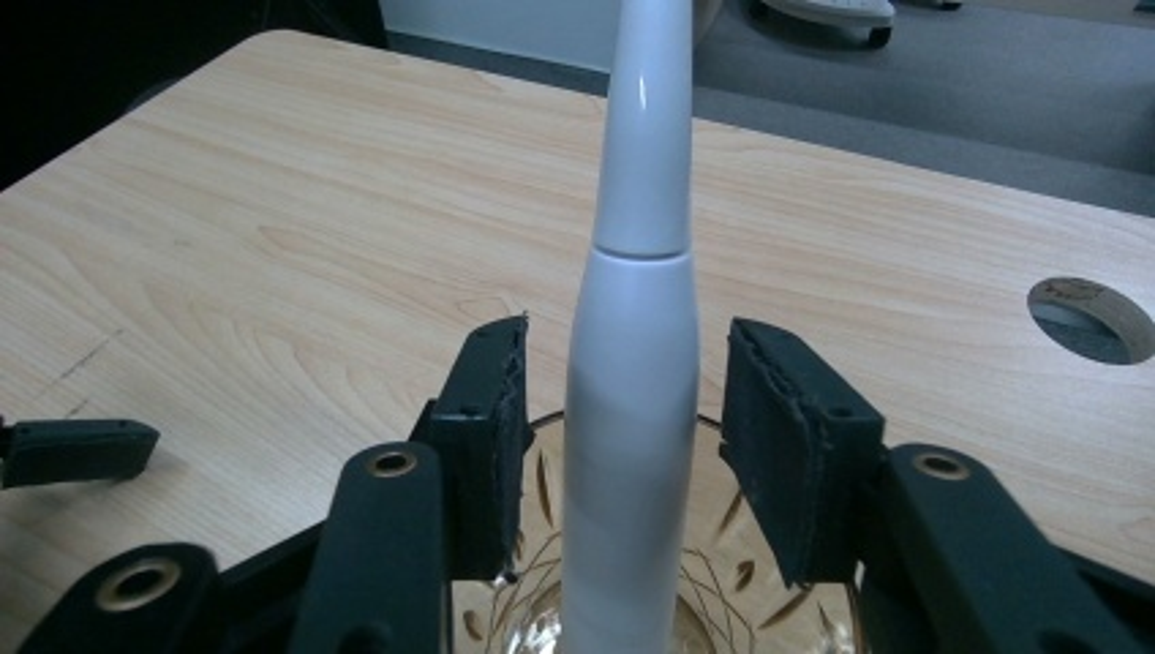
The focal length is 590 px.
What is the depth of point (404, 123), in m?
0.365
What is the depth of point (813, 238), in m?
0.294
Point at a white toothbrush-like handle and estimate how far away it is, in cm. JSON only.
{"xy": [641, 312], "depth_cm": 8.8}
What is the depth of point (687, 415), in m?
0.096
